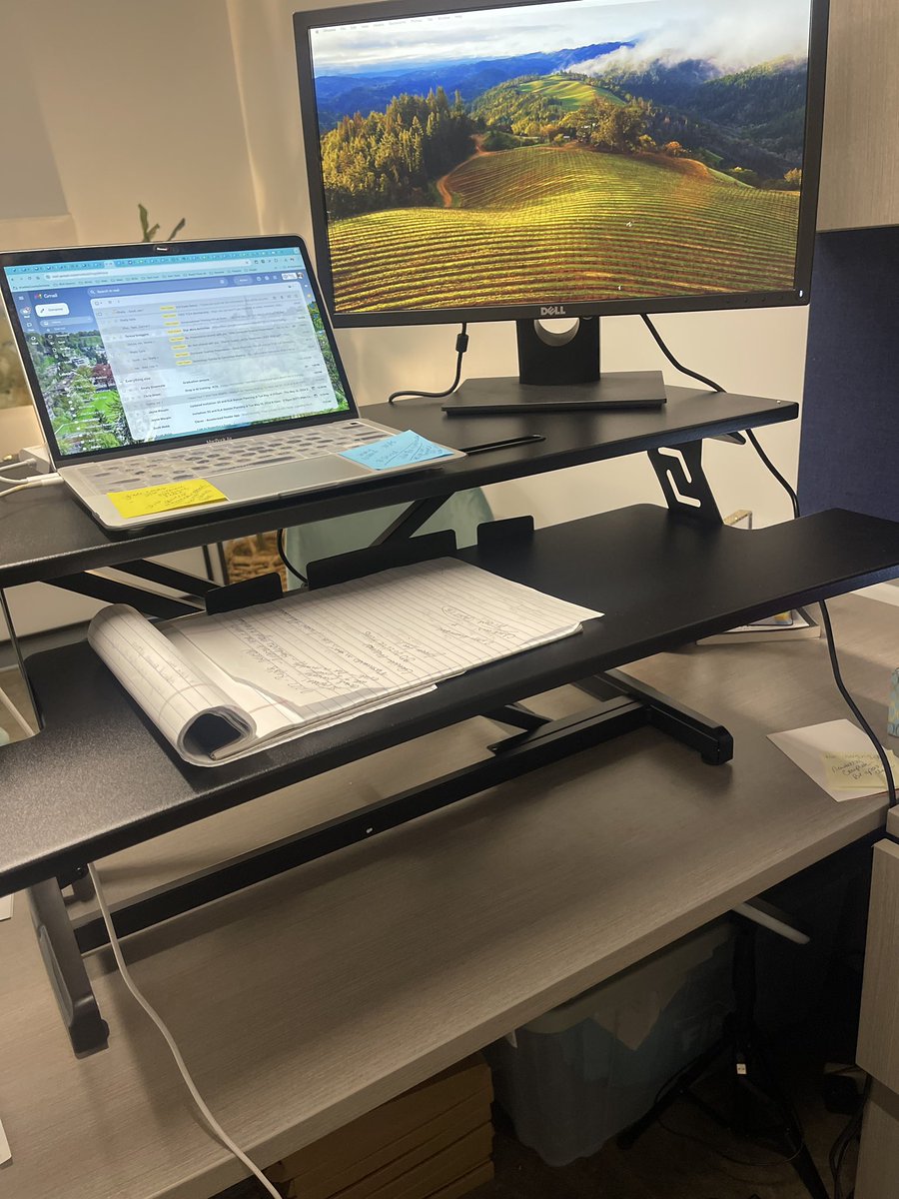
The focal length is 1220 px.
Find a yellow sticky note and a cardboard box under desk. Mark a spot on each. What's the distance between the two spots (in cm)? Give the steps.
Yellow sticky note: at (166, 498), depth ≈ 76.5 cm
Cardboard box under desk: at (391, 1131), depth ≈ 108.5 cm
Gap across the image ≈ 55.0 cm
Depth gap = 108.5 − 76.5 = 32.0 cm
Distance = √(gap across the image² + depth gap²) = √(55.0² + 32.0²) = 63.6 cm
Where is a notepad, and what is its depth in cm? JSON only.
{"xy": [322, 652], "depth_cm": 79.2}
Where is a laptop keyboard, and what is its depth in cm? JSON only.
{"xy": [229, 455], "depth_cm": 84.8}
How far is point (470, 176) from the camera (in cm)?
96.7
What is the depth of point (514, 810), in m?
0.957
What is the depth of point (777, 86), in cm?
91.5
